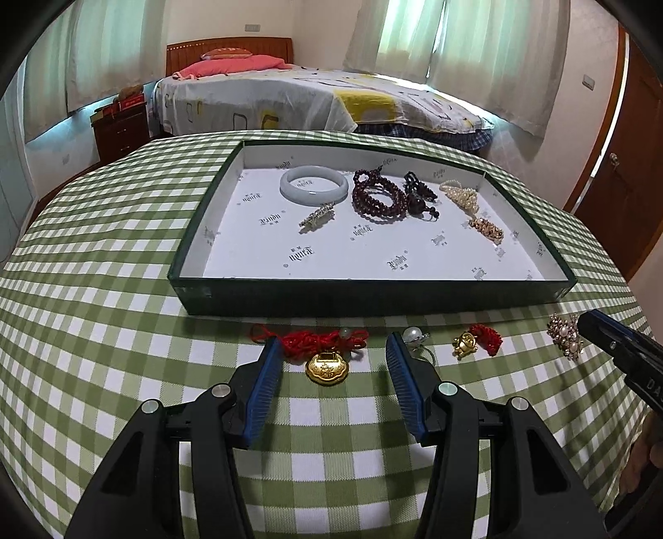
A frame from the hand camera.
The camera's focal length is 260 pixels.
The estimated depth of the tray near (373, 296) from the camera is 5.3 inches.
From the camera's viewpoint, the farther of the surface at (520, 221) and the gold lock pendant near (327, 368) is the surface at (520, 221).
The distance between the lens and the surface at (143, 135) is 50.0 inches.
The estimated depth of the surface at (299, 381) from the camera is 4.8 inches.
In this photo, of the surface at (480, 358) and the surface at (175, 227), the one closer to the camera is the surface at (480, 358).
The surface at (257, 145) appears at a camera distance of 9.9 inches.
